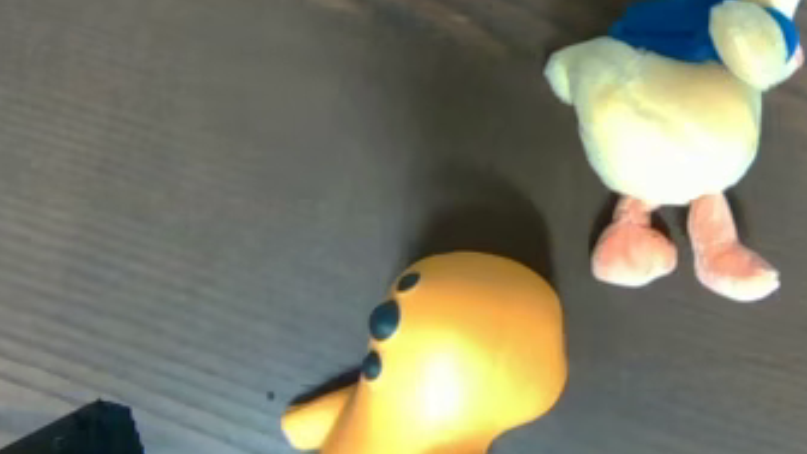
- If I want to set a napkin beside the fuzzy cloth duck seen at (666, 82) on the side facing the orange toy, which side of the fuzzy cloth duck is that in the image, right or left? Return JSON.
- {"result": "left"}
- If the fuzzy cloth duck is to end up where the orange toy is now, must it go left or right in the camera view? Return JSON.
- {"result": "left"}
